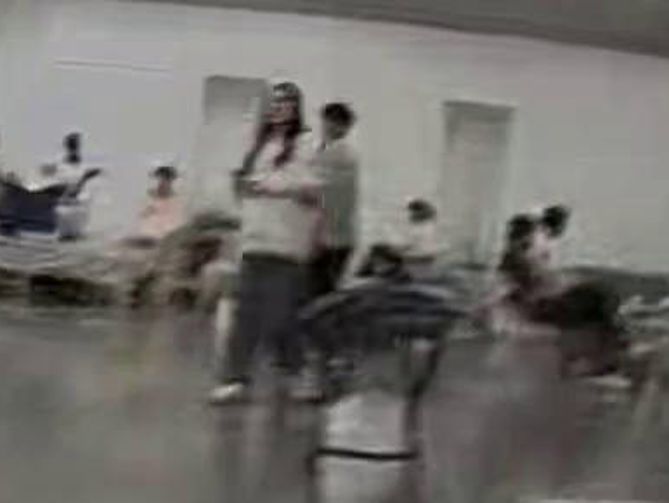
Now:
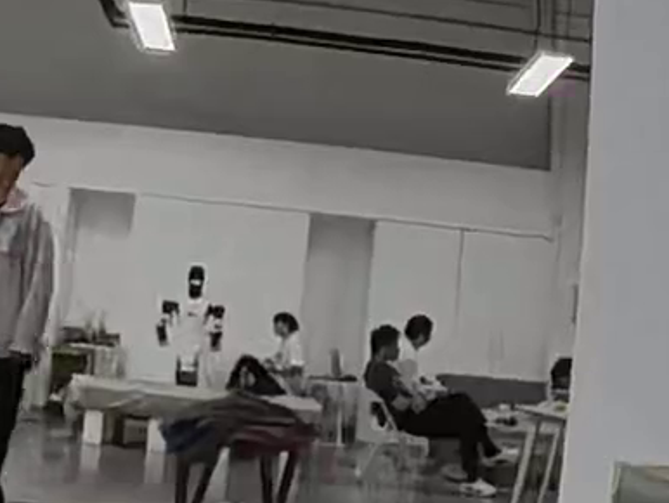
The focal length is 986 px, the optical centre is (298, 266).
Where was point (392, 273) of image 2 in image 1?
[528, 161]
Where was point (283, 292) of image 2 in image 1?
[418, 180]
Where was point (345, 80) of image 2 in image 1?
out of view
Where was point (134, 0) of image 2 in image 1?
out of view
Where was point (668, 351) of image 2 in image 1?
out of view
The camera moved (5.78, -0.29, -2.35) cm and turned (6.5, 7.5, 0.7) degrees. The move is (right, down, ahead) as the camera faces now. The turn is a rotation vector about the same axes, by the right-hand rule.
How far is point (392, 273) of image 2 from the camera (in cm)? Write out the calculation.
In image 1: (528, 161)
Lens distortion: small
Without the rotation = (528, 161) rotated by (-6.5, -7.5, -0.7) degrees = (394, 272)
Disparity in x = 394 − 392 = 2 px, too small to triangulate
Depth ≈ 897.6 cm
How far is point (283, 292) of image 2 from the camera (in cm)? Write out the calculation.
In image 1: (418, 180)
Lens distortion: small
Without the rotation = (418, 180) rotated by (-6.5, -7.5, -0.7) degrees = (288, 292)
Disparity in x = 288 − 283 = 5 px, too small to triangulate
Depth ≈ 891.3 cm
